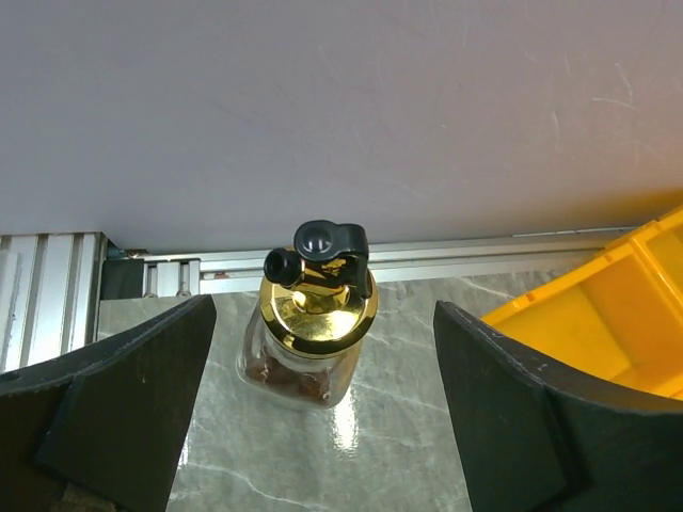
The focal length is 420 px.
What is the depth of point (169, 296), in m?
0.383
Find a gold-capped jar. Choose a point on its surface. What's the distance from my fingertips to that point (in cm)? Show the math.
Where the fingertips would meet: at (323, 308), depth ≈ 14.9 cm
Gold-capped jar: at (318, 309), depth ≈ 11.7 cm
Forward = object depth - fingertip depth = 11.7 - 14.9 = -3.2 cm
Right of the fingertips ≈ 0.0 cm
Down from the fingertips ≈ -0.3 cm
Distance = sqrt(forward^2 + right^2 + down^2) = sqrt((-3.2)^2 + 0.0^2 + (-0.3)^2) = 3.2 cm
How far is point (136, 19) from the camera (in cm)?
18.3
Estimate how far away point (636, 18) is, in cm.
20.8
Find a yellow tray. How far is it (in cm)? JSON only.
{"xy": [598, 309], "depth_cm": 42.4}
